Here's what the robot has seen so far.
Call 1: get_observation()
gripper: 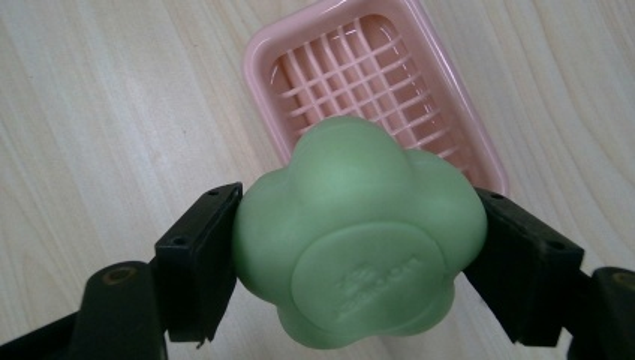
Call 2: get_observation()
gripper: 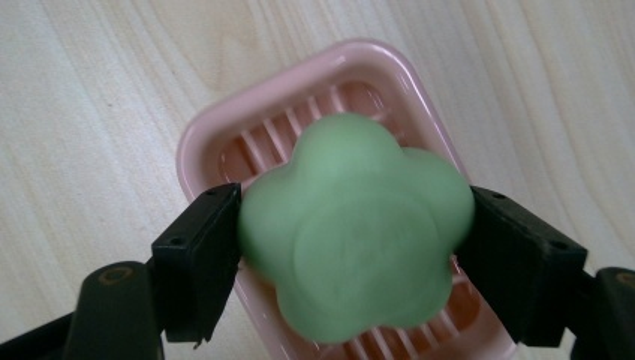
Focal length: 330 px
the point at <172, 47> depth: 0.133 metres
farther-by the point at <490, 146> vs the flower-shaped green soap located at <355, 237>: 0.076 metres
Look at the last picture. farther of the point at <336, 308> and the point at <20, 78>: the point at <20, 78>
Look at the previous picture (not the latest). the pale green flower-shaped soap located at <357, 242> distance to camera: 0.065 metres
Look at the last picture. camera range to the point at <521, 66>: 0.141 metres
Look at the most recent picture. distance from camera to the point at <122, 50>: 0.132 metres
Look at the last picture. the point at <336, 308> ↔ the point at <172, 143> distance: 0.100 metres
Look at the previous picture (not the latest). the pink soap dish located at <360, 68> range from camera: 0.160 metres
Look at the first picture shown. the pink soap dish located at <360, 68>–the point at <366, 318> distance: 0.123 metres
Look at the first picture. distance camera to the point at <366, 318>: 0.073 metres
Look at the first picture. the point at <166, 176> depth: 0.173 metres
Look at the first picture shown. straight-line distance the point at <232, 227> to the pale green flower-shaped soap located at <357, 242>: 0.033 metres
